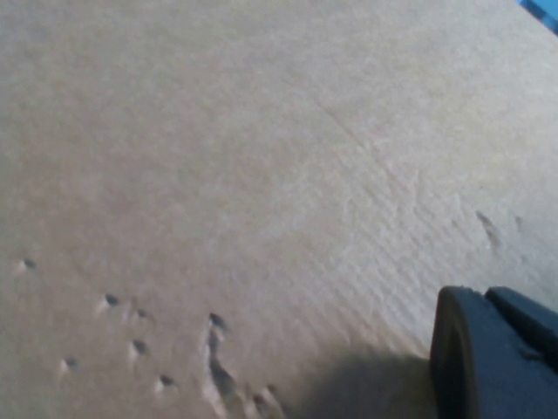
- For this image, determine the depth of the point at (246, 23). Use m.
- approximately 0.16 m
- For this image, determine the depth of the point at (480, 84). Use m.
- approximately 0.19 m
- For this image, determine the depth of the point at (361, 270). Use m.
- approximately 0.13 m
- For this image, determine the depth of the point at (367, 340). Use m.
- approximately 0.11 m
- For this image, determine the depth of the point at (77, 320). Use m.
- approximately 0.10 m
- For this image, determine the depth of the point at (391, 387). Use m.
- approximately 0.11 m
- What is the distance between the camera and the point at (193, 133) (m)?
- approximately 0.13 m
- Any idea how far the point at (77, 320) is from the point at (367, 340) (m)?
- approximately 0.06 m
